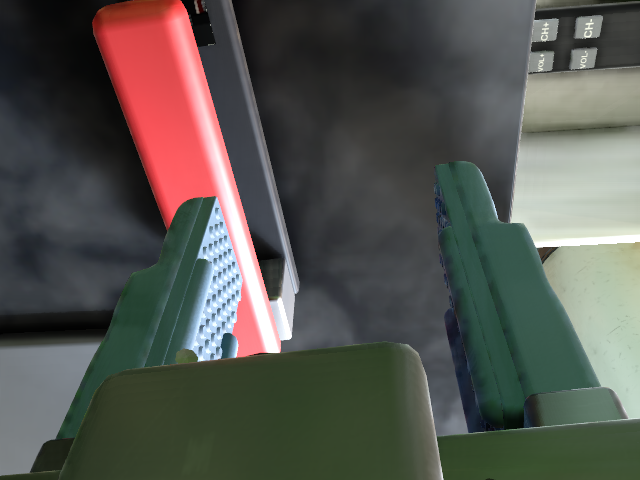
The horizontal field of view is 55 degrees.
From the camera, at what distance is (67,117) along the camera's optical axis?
252 mm

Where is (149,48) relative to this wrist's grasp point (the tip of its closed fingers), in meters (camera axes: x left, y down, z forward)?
(0.052, -0.051, 0.017)

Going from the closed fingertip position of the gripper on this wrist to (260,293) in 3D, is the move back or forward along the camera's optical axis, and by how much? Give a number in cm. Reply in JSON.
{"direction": "forward", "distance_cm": 7.2}

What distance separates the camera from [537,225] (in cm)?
38.4

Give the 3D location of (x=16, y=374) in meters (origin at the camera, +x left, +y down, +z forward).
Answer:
(0.161, 0.071, 0.324)

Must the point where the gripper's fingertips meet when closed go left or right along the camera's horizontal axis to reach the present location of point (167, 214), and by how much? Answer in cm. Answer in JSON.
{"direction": "left", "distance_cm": 5.5}

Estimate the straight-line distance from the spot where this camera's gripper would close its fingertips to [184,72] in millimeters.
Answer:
66

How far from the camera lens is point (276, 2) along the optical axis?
0.23 metres

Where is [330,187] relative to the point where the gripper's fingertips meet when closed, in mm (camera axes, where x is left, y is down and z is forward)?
(-2, -20, 111)

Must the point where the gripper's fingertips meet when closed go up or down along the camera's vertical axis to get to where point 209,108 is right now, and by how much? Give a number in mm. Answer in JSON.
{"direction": "up", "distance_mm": 37}

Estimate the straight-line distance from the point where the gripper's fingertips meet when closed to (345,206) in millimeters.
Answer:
117

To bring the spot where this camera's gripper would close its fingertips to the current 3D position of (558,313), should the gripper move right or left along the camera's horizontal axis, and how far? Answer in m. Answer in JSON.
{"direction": "right", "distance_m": 0.035}

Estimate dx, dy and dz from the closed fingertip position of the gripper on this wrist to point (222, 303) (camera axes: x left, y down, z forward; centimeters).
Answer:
(2.6, 1.9, -1.2)

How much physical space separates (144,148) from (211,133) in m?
0.02

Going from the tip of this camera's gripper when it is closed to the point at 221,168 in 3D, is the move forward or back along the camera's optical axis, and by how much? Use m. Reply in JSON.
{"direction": "forward", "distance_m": 0.041}

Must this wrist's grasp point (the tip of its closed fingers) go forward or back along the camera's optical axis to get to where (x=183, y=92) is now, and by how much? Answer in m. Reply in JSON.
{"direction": "forward", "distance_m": 0.025}

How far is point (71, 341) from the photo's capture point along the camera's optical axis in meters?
0.31

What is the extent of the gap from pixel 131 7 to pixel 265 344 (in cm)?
13.1

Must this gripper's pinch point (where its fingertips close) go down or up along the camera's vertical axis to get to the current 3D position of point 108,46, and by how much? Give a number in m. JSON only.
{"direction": "up", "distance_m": 0.052}
